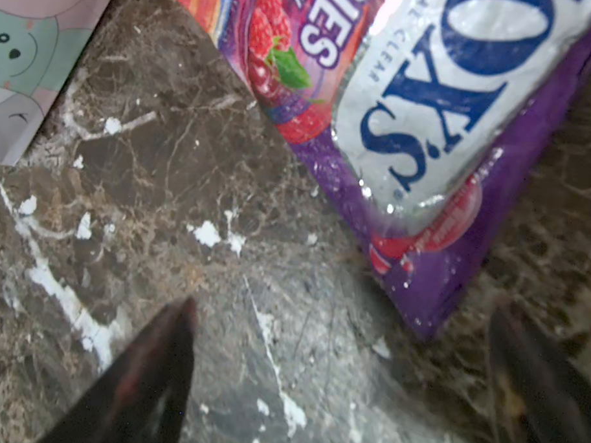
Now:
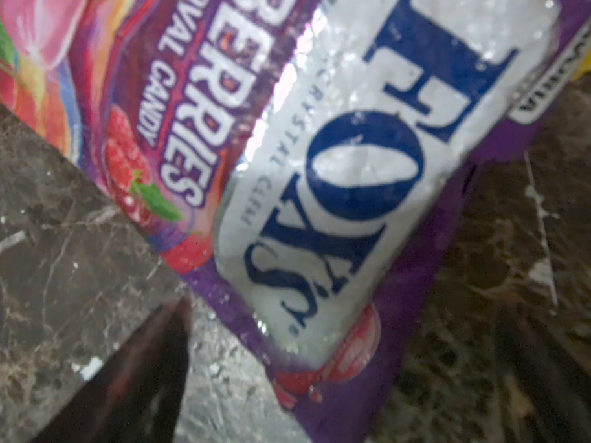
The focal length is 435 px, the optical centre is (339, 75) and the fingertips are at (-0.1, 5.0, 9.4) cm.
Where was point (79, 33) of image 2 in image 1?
out of view
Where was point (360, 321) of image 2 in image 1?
[462, 190]
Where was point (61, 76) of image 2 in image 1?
out of view
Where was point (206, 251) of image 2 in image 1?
[323, 121]
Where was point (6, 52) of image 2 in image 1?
out of view
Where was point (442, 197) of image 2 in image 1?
[560, 69]
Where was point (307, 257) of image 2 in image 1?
[426, 115]
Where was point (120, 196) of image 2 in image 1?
[253, 69]
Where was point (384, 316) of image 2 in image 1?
[486, 188]
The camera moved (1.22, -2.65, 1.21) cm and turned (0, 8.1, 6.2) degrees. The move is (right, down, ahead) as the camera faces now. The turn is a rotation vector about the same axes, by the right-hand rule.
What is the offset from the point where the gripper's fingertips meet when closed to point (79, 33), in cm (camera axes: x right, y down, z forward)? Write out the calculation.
Same point in image 1: out of view, so can't triangulate
Estimated depth ≈ 8.6 cm
Right of the camera = (x - centre x) · depth / focal length = (79 - 339) · 8.6 / 435 = -5.1 cm
Down from the camera = (y - centre y) · depth / focal length = (33 - 75) · 8.6 / 435 = -0.8 cm
From the fingertips = (right, down, depth) - fingertips = (-5.1, -0.8, 8.6) - (-0.1, 5.0, 9.4) = (-5.0, -5.8, -0.8) cm
Between the fingers? no
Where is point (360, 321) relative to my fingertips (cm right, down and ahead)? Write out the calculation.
Same point in image 1: (462, 190)
Lens distortion: small
With the camera's turn undone = (462, 190) rotated by (0, -8.1, -6.2) degrees = (409, 176)
Shift in y = 176 - 321 = -145 px
Pixels from centre = 176 - 75 = 101 px
Depth = (focal length · move down - pixels from centre · move ahead) / shift = (435 · (-2.65) - 101 · 1.21) / (-145) = (-1152.75 - 122.21) / (-145) = -1274.96 / (-145) = 8.8 cm
Right of the camera ≈ 0.4 cm
Down from the camera ≈ 4.6 cm
From the fingertips = (right, down, depth) - fingertips = (0.4, 4.6, 8.8) - (-0.1, 5.0, 9.4) = (0.5, -0.4, -0.6) cm
Between the fingers? yes
